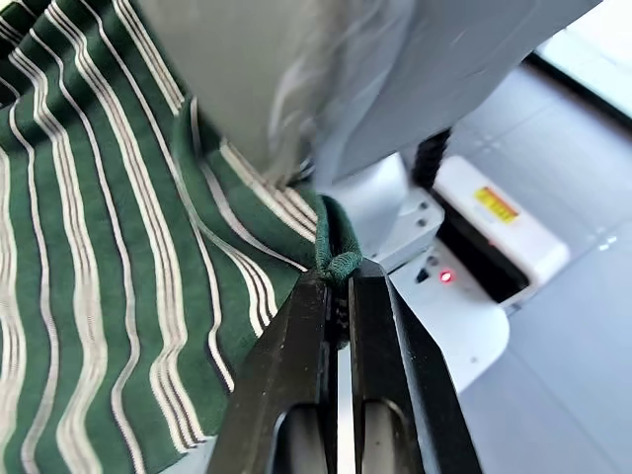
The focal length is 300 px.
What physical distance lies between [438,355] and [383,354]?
1.3 cm

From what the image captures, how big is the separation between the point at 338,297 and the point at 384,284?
0.041 feet

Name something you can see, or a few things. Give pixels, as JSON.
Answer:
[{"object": "yellow label", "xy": [496, 204]}]

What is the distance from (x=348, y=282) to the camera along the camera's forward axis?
0.08 meters

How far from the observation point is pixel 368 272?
0.268 feet

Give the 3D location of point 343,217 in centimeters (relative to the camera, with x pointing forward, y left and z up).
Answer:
(9.9, -0.5, 1.2)

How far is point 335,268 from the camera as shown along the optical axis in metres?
0.08

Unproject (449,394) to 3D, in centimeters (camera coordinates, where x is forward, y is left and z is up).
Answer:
(5.6, -2.3, -2.7)

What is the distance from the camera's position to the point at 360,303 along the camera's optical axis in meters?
0.07

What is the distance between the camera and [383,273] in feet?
0.27

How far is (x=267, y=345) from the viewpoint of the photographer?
64 mm

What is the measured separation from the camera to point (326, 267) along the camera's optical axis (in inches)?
3.31

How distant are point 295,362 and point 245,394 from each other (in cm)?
1.1

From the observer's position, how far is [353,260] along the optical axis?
0.09m
